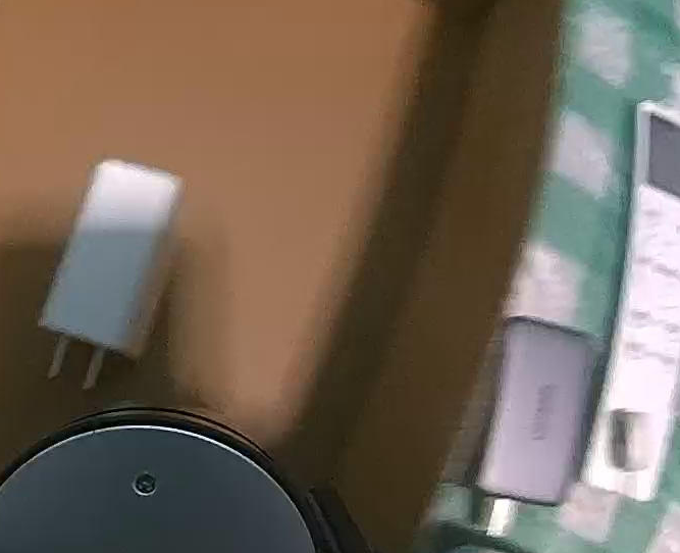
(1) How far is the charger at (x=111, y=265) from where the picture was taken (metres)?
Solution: 0.186 m
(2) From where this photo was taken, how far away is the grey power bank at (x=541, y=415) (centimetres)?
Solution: 22.1 cm
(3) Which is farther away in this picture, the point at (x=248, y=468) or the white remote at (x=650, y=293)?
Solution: The white remote at (x=650, y=293)
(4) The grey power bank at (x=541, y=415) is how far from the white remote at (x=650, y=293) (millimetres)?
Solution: 91 mm
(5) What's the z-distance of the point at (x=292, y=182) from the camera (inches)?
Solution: 9.9 in
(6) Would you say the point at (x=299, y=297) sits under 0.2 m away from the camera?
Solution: No
